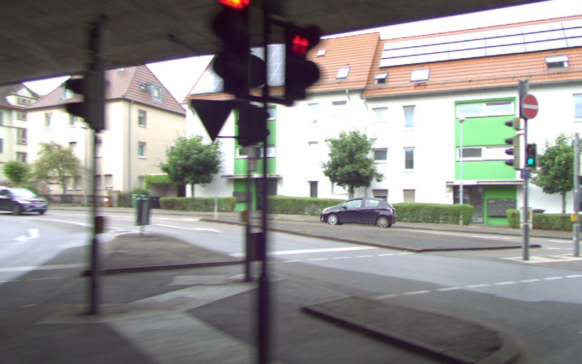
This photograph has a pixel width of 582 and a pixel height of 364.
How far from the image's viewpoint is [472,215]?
2636cm

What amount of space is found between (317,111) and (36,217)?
19416 millimetres

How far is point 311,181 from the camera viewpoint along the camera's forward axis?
111 ft

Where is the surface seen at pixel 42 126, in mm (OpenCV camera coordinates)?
(-23969, -5167, 44299)

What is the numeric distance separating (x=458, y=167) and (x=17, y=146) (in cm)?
4800

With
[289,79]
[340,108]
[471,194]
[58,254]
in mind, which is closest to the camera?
[289,79]

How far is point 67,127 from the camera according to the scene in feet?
141

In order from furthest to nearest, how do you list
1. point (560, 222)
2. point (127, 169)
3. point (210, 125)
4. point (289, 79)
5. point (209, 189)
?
point (127, 169)
point (209, 189)
point (560, 222)
point (210, 125)
point (289, 79)

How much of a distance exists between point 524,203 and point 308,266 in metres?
23.7

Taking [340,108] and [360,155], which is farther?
[340,108]

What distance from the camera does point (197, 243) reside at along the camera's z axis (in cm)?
1158

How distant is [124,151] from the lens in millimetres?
40346

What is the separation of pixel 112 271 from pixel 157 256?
4.40ft

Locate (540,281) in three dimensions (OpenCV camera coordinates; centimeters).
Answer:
(439, 168, 802)

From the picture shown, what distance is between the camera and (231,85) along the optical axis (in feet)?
10.9

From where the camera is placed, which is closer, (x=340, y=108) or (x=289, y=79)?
(x=289, y=79)

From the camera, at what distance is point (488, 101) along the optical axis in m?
29.5

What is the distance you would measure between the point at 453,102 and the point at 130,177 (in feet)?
90.4

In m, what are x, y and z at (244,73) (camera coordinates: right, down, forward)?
(-0.32, -0.73, 3.23)

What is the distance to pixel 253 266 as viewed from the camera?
8.96m

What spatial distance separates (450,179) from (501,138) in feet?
13.2

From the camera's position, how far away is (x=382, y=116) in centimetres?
3200

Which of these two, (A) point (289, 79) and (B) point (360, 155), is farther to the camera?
(B) point (360, 155)
